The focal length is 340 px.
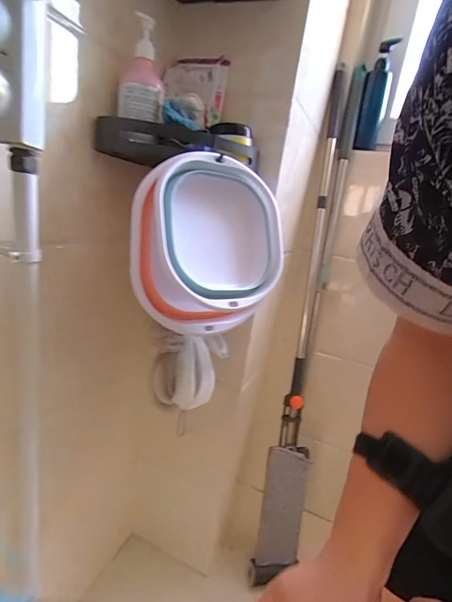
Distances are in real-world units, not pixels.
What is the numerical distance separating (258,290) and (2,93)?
0.41 m

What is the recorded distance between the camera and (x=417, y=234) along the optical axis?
10.51 inches

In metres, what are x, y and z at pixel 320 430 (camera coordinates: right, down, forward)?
(0.317, 0.433, 1.147)

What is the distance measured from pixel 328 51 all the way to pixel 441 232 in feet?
2.54

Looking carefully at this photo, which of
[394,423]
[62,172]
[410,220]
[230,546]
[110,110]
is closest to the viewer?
[410,220]

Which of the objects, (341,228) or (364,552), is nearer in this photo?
(364,552)

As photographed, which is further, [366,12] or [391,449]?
[366,12]

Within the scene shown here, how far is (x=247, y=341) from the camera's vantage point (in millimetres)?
784

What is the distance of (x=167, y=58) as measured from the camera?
69.3 centimetres

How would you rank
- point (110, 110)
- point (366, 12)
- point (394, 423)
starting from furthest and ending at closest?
point (366, 12) → point (110, 110) → point (394, 423)

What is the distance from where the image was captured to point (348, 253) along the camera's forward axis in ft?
3.15

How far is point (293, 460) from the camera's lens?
909 millimetres

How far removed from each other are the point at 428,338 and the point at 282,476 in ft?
2.38

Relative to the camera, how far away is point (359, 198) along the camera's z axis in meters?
0.93

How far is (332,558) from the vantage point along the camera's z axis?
0.28 m

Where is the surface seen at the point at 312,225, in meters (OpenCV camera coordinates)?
(0.237, -0.208, 0.944)

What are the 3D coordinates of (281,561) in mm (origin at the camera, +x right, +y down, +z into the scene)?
(147, 698, 918)

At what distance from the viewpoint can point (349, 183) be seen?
907mm

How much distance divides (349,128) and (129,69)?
0.57m

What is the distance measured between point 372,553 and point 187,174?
48.9 cm

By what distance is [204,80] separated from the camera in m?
0.63

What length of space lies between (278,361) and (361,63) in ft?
2.86

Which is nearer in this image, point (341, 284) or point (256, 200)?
point (256, 200)
